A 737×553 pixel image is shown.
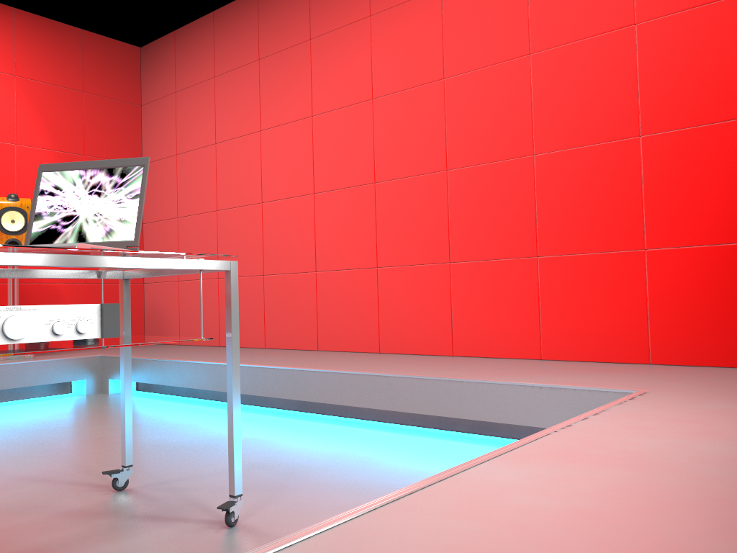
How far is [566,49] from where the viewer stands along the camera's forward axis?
303 cm

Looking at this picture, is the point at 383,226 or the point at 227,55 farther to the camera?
the point at 227,55

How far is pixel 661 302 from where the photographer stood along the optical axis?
2743 mm

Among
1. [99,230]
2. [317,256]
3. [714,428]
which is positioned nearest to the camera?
[714,428]

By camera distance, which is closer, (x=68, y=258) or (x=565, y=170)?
(x=68, y=258)

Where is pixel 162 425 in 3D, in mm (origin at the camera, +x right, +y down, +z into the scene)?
(-968, 701, 2997)

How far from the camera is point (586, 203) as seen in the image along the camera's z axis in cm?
296

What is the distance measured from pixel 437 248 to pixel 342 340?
2.89ft

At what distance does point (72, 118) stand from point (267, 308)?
222 cm

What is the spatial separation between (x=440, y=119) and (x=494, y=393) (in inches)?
67.1

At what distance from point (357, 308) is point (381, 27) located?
1.66m

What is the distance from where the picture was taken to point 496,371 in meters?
2.69

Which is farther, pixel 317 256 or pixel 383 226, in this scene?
pixel 317 256

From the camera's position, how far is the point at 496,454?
1.26 m

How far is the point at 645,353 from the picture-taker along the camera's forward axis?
2.78 metres

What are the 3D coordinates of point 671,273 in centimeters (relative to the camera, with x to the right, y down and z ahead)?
(129, -1, 272)

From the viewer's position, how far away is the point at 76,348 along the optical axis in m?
1.34

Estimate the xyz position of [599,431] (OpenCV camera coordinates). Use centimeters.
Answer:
(53, 35, 146)

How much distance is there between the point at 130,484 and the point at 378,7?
9.68 ft

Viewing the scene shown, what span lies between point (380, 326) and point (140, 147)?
2.91 m

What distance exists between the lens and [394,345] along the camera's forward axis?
12.0 ft

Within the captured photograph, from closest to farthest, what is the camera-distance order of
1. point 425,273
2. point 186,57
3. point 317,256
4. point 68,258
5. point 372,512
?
point 372,512, point 68,258, point 425,273, point 317,256, point 186,57

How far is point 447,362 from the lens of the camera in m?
3.10
